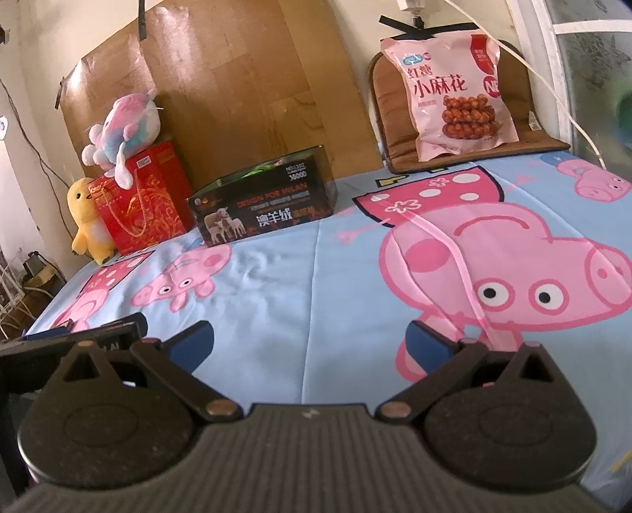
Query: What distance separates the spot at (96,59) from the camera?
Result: I'd estimate 18.5 inches.
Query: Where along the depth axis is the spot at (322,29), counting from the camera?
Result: Approximately 17.1 inches.
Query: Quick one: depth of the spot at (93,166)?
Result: 24.7 inches or so.
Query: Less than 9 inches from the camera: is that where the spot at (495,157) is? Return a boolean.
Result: False
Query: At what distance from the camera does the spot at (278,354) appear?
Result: Estimated at 7.9 inches.
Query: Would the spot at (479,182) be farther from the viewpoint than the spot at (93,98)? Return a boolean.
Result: False
